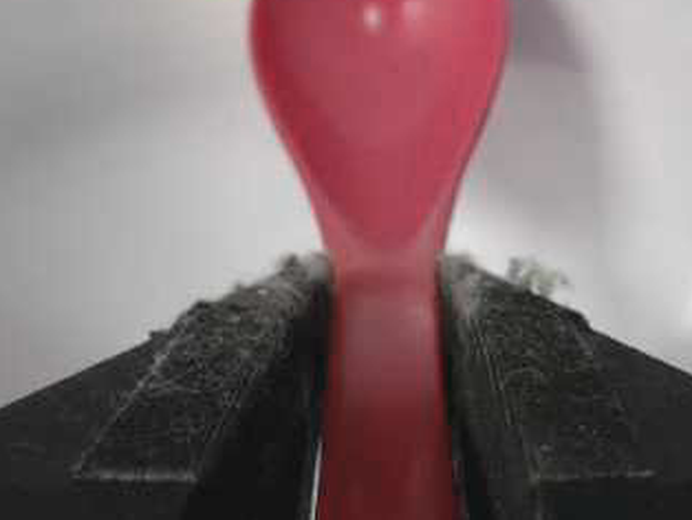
- Which one is less deep in the scene, the spot at [380, 386] or the spot at [686, 168]?
- The spot at [380, 386], it seems.
- Which one is less deep in the scene, the spot at [388, 384] or the spot at [159, 168]?
- The spot at [388, 384], it seems.
- Guess how far the spot at [89, 95] is from the lens.
- I'd say 0.241 m.
- What distance separates the spot at [607, 29] from the camera?
- I'd estimate 0.228 m.
- Where along the depth axis is the spot at [73, 225], counting from the camera?
- It's about 0.239 m away.
- How much is the distance from the spot at [380, 386] to the spot at [388, 384]?
- Best guess: 0.001 m.
